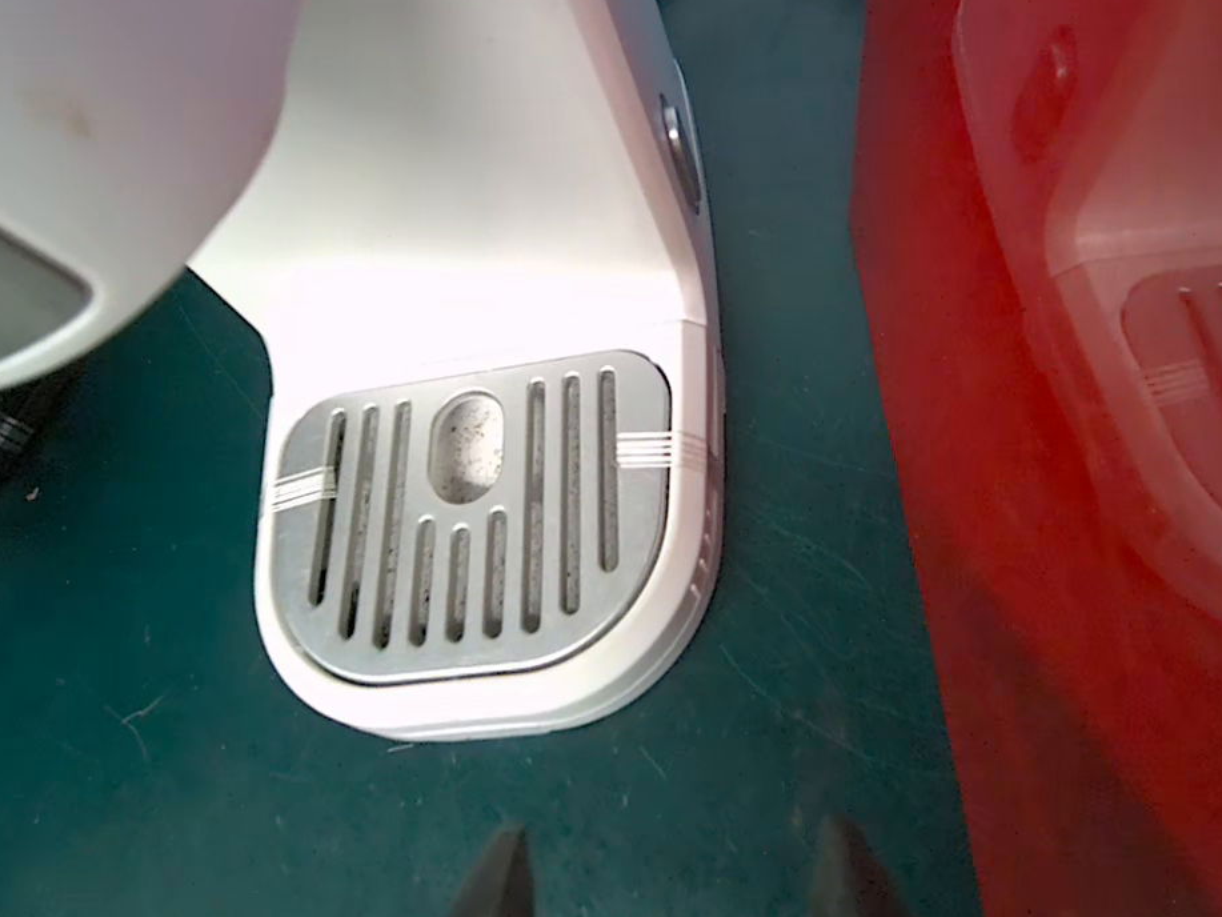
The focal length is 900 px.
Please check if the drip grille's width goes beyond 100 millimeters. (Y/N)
N
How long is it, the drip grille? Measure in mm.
105
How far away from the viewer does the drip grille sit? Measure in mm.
217
